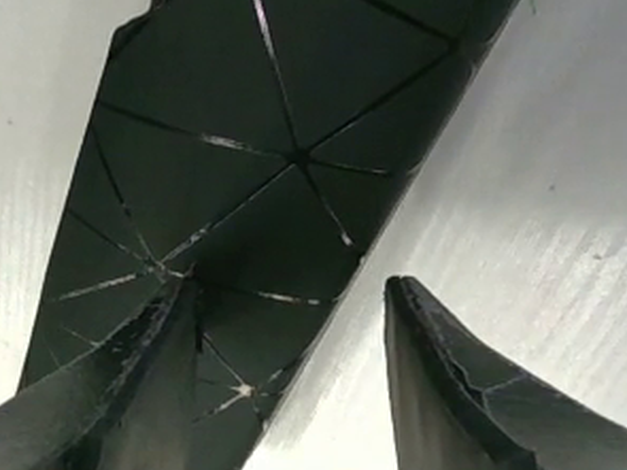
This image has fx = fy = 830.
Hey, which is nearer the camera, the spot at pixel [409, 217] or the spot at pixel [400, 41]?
the spot at pixel [400, 41]
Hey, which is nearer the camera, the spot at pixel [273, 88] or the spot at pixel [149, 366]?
the spot at pixel [149, 366]
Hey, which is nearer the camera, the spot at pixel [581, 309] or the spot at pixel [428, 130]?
the spot at pixel [428, 130]
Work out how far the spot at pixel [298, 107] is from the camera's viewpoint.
about 126 mm
